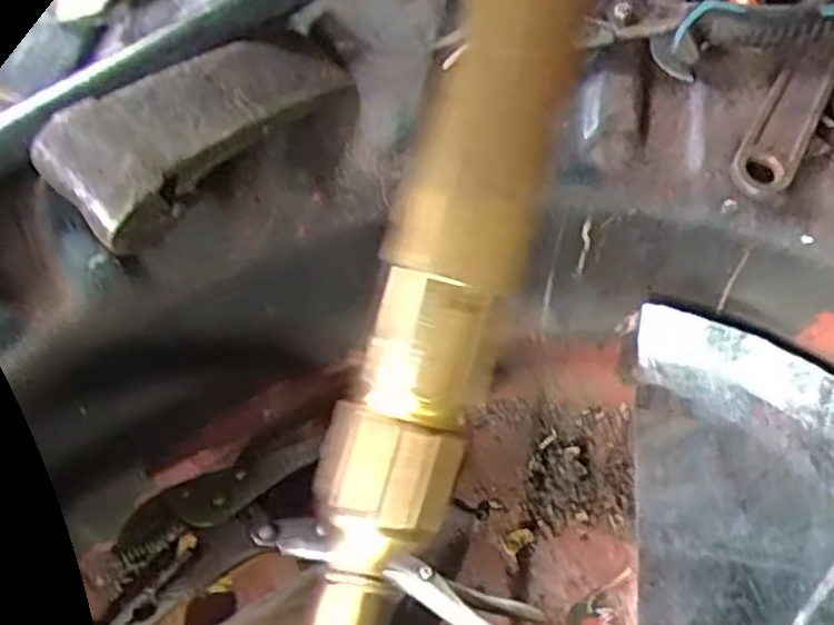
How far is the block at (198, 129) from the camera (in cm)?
39.5
